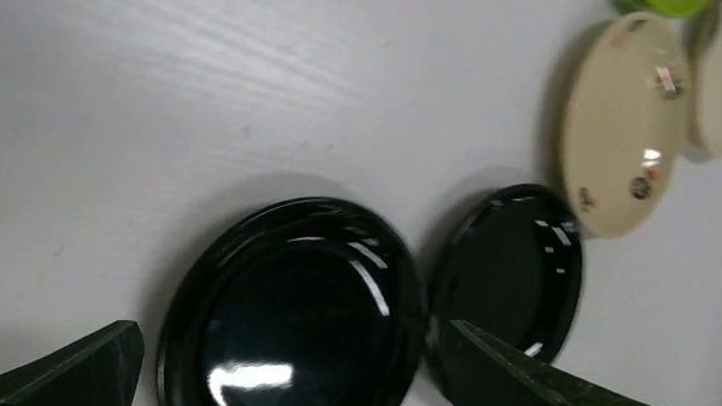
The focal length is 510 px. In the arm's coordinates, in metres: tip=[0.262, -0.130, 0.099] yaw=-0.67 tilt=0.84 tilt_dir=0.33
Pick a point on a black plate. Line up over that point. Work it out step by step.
Black plate: pixel (293, 338)
Going straight down, the gripper lands at: (202, 283)
Gap right in the picture ≈ 0.049 m
Gap up in the picture ≈ -0.038 m
Picture right, in the arm's axes = (cos(yaw), sin(yaw)) = (cos(-0.67), sin(-0.67)) = (0.784, -0.621)
Picture up, in the arm's axes = (-sin(yaw), cos(yaw)) = (0.621, 0.784)
Move = gap right × picture right + gap up × picture up = 0.049 × (0.784, -0.621) + (-0.038) × (0.621, 0.784) = (0.015, -0.060) m
Goal = tip + move = (0.262, -0.130) + (0.015, -0.060) = (0.277, -0.190) m
Length of the move = √(0.015² + (-0.060)²) = 0.062 m
Lined up before the move (within 0.02 m)? 0.062 ≥ 0.02, so no
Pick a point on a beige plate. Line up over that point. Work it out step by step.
Beige plate: pixel (625, 130)
Going straight down, the gripper lands at: (202, 283)
Gap right in the picture ≈ 0.334 m
Gap up in the picture ≈ 0.072 m
Picture right, in the arm's axes = (cos(yaw), sin(yaw)) = (cos(-0.67), sin(-0.67)) = (0.784, -0.621)
Picture up, in the arm's axes = (-sin(yaw), cos(yaw)) = (0.621, 0.784)
Move = gap right × picture right + gap up × picture up = 0.334 × (0.784, -0.621) + 0.072 × (0.621, 0.784) = (0.307, -0.151) m
Goal = tip + move = (0.262, -0.130) + (0.307, -0.151) = (0.569, -0.281) m
Length of the move = √(0.307² + (-0.151)²) = 0.342 m
Lined up before the move (within 0.02 m)? 0.342 ≥ 0.02, so no
